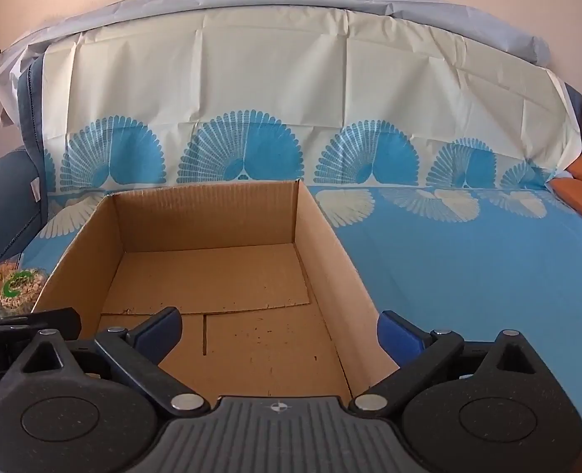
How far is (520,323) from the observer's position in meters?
0.355

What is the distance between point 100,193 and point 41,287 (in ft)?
1.036

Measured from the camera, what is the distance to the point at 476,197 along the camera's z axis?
718mm

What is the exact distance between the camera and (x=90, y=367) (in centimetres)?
7.3

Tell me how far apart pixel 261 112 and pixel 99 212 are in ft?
1.334

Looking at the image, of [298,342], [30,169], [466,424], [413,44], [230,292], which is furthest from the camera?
[413,44]

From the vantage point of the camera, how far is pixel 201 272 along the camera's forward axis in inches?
16.16

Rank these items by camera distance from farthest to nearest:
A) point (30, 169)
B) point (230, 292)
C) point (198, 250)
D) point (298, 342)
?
point (30, 169) → point (198, 250) → point (230, 292) → point (298, 342)

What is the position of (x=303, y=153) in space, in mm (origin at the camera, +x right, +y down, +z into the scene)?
(29, -184, 673)

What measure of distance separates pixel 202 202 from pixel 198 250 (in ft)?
0.254

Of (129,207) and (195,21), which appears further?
(195,21)

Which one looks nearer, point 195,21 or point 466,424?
point 466,424

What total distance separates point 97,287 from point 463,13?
3.636 feet

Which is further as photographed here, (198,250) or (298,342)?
(198,250)

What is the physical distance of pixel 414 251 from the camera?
50.8cm

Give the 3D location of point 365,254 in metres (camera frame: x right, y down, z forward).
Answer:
(0.122, 0.029, 0.498)

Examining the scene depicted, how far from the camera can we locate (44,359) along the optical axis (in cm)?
6.7

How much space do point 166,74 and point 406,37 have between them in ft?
1.883

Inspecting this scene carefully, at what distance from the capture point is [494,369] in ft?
0.205

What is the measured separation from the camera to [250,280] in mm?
402

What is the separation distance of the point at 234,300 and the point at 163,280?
0.108 metres

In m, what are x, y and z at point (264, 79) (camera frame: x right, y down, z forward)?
(-0.053, -0.334, 0.604)

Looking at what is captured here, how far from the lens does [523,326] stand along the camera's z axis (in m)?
0.350
